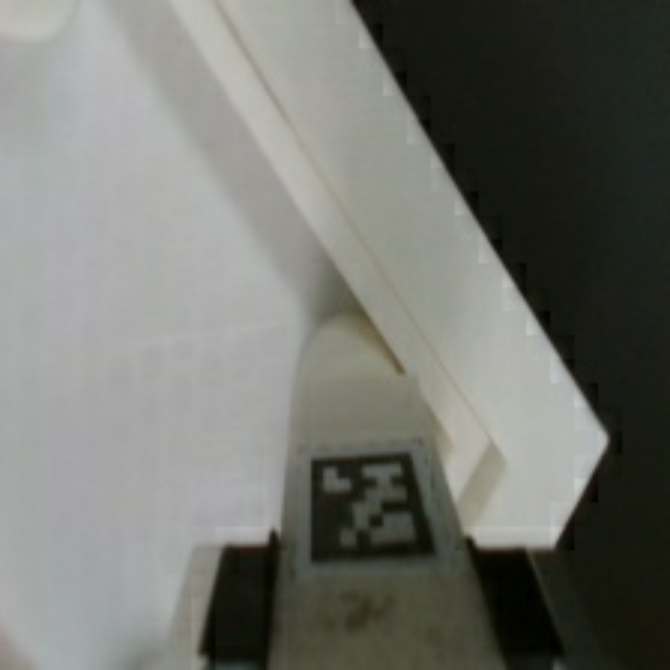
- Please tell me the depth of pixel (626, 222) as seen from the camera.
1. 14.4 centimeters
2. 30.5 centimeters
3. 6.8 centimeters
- 1
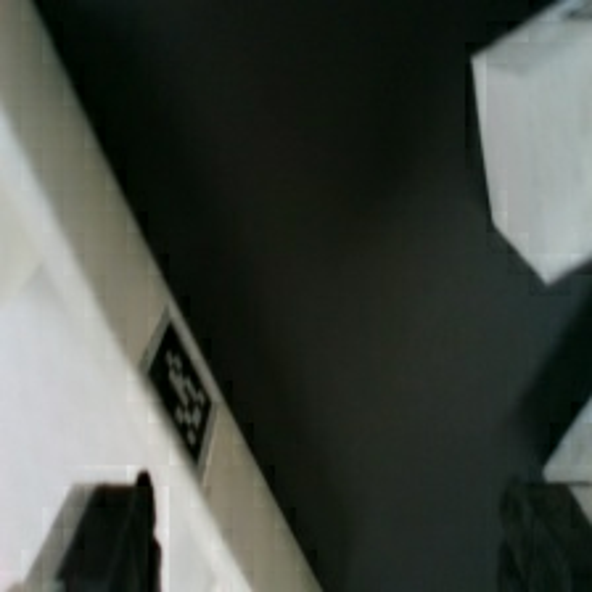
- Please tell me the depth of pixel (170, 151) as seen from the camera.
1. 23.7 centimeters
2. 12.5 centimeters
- 2
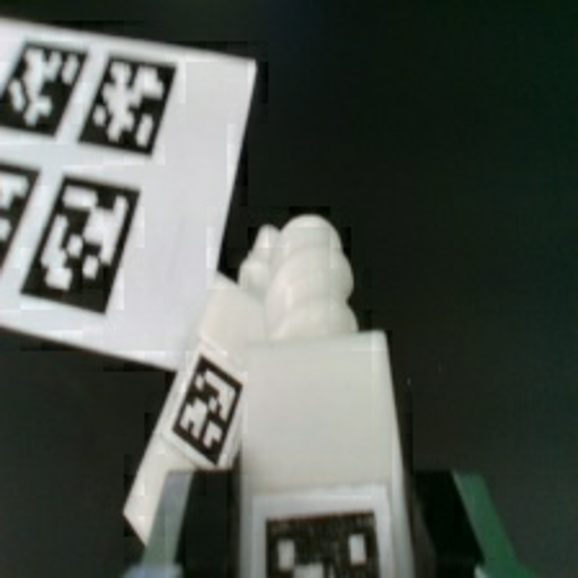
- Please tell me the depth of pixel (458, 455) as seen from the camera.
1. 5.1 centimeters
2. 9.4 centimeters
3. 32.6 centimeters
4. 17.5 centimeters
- 4
